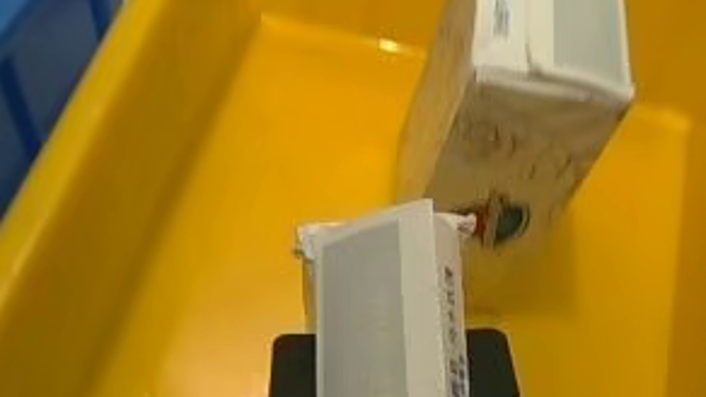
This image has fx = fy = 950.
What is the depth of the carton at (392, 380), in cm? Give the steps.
Real size: about 2.5 cm
Endpoints: (315, 385), (470, 377)
Size in pixels = sqrt((470 - 315)^2 + (385 - 377)^2) = 155 px
Distance from the camera = focal length * real size / size in pixels = 950 * 2.5 / 155 = 15.3 cm
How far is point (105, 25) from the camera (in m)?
0.298
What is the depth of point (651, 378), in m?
0.272
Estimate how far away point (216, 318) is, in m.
0.270
